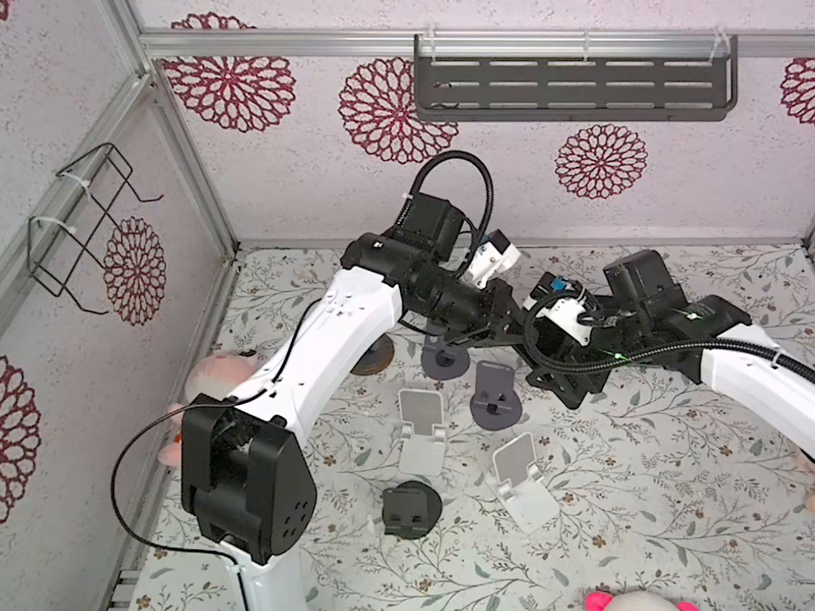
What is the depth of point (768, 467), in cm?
94.0
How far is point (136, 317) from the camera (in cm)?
97.9
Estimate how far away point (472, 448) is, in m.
0.96
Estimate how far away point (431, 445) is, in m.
0.94
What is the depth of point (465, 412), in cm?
100.3
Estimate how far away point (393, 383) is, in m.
1.03
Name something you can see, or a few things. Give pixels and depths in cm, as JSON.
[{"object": "silver phone stand", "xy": [422, 413], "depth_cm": 91.4}, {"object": "black round phone stand", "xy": [412, 512], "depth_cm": 84.6}, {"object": "white phone stand", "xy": [523, 487], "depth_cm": 89.9}]
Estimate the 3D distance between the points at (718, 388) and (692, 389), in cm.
45.2
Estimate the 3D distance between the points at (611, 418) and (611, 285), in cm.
36.0
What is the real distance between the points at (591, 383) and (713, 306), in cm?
17.6
